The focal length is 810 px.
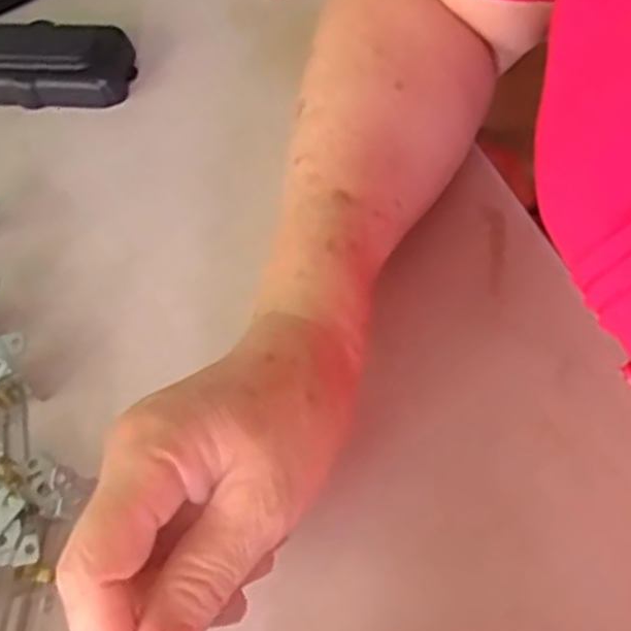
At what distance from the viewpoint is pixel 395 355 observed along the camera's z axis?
37.1 cm

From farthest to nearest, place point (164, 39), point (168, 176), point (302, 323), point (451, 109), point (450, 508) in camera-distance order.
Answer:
point (164, 39)
point (168, 176)
point (451, 109)
point (450, 508)
point (302, 323)

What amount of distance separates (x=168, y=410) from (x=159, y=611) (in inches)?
2.46

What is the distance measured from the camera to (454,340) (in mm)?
378

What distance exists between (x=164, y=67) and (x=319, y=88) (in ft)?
0.472

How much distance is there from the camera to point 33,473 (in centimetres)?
37.1

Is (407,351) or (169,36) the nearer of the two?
(407,351)

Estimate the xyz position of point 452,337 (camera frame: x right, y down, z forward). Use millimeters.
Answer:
(64, 10, 379)

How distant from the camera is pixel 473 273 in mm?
395

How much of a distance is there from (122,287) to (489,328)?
7.18 inches

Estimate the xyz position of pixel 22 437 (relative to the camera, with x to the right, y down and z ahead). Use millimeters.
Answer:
(-137, 57, 383)

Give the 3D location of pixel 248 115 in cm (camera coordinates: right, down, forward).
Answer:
(-3.7, -11.2, 45.1)

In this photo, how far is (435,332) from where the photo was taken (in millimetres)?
379

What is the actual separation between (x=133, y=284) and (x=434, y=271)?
0.495 feet

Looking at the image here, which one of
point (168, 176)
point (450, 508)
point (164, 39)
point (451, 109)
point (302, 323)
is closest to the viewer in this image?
point (302, 323)

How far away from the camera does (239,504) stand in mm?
272

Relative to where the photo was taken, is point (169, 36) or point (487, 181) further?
point (169, 36)

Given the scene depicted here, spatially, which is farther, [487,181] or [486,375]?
[487,181]

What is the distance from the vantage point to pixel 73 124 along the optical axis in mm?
462

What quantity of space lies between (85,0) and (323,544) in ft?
1.186

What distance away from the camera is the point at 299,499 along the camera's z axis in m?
0.278

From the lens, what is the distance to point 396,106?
1.190ft

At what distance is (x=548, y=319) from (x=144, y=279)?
200 mm
